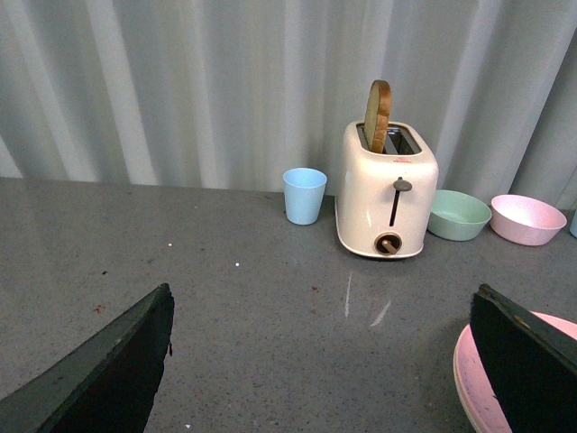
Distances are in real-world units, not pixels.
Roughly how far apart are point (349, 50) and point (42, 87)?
57.4 centimetres

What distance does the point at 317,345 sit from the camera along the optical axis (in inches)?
16.98

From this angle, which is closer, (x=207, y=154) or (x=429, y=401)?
(x=429, y=401)

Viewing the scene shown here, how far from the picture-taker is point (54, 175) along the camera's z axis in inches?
32.07

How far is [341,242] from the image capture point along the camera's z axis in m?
0.61

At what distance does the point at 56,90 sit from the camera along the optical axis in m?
0.67

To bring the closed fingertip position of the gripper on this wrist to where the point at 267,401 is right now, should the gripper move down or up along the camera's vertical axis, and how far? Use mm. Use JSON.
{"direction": "down", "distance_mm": 164}

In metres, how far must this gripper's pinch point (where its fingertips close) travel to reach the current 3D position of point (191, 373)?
0.35

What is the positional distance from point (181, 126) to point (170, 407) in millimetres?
545

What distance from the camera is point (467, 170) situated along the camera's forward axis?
75.2cm

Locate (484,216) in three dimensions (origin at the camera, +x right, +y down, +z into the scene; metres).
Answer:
(0.362, -0.009, 0.659)

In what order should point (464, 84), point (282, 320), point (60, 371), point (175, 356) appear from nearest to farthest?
point (60, 371)
point (175, 356)
point (282, 320)
point (464, 84)

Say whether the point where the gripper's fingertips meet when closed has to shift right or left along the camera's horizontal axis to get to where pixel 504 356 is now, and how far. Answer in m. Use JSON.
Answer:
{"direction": "right", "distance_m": 0.043}

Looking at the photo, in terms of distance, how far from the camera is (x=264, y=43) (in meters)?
0.63

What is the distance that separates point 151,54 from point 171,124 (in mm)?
133

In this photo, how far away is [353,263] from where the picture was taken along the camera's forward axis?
0.57 meters

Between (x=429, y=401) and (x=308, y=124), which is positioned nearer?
(x=429, y=401)

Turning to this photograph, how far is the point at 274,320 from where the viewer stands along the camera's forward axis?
1.525ft

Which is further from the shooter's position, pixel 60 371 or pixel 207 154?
pixel 207 154

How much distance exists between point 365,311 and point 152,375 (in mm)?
428

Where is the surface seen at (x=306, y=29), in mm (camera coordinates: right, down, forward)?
(30, -327, 609)

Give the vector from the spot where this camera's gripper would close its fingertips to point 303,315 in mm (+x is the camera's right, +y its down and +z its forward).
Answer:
(11, 102, 372)

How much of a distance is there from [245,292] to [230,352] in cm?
10.2

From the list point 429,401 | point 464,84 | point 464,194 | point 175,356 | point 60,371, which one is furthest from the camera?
point 464,194

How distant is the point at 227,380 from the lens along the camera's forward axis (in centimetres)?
38.9

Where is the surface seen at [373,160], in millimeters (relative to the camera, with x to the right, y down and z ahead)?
(120, -87, 507)

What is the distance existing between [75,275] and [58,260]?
0.06 meters
